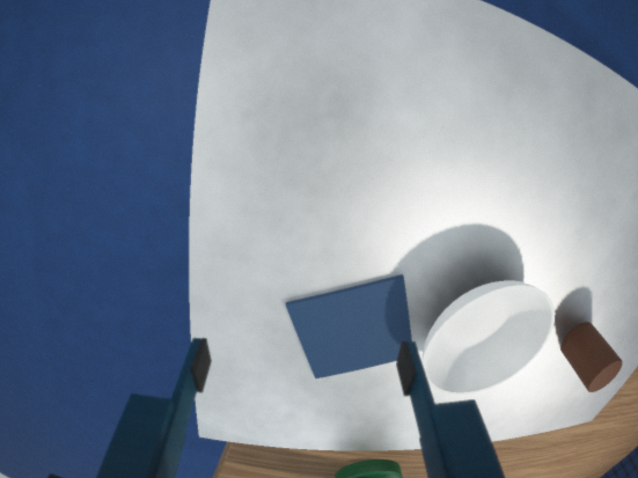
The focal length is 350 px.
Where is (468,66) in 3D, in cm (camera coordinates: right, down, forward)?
(9.0, -10.3, 18.2)

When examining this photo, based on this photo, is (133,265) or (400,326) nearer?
(400,326)

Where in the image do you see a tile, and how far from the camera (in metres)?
(352, 326), 0.264 metres

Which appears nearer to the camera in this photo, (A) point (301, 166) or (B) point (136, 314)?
(A) point (301, 166)

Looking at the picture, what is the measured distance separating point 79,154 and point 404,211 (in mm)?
992

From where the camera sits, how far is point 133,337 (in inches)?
45.79

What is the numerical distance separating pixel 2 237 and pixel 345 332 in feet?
4.49

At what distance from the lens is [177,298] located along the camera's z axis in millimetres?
1083

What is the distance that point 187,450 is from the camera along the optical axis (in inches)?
61.81

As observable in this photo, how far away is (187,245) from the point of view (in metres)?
0.99

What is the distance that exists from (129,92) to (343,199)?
83.5cm

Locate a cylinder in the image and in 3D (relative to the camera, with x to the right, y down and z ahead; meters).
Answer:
[591, 357], at (0.265, 0.115, 0.260)

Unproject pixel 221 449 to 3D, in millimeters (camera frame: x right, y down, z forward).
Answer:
(-494, 1091, 1556)

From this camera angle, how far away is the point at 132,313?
3.635ft

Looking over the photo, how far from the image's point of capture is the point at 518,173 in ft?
0.70

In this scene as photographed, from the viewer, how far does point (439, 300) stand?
0.857ft

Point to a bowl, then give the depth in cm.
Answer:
(488, 337), 28.1 cm

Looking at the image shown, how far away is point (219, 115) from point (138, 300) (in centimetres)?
108.9

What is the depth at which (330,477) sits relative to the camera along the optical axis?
0.40 meters
